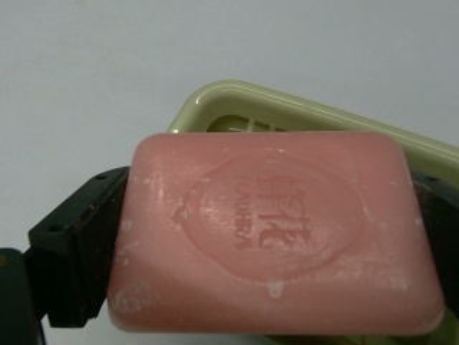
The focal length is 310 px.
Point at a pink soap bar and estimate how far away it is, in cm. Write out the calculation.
Location: (271, 245)
Endpoints: (118, 233), (425, 233)
Apparent size = 425 - 118 = 307 px
True size ≈ 7.3 cm
Depth = focal length · true size / apparent size = 310 · 7.3 / 307 = 7.4 cm
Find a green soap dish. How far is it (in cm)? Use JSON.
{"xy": [234, 105], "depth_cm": 13.4}
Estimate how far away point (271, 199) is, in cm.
7.5
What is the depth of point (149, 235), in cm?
7.1
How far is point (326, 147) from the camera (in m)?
0.082
